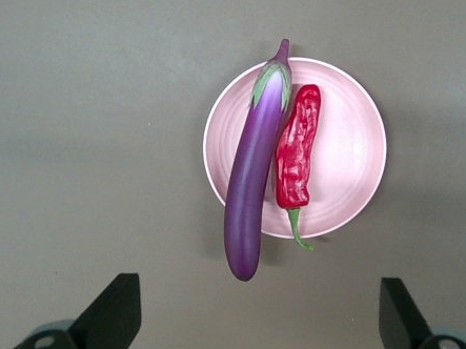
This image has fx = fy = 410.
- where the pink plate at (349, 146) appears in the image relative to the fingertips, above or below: above
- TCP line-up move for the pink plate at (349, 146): 81mm right, 36mm up
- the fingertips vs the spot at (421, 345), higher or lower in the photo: higher
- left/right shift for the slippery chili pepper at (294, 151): 18mm right
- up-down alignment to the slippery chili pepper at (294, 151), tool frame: 34mm up
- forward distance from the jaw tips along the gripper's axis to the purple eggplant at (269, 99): 248mm
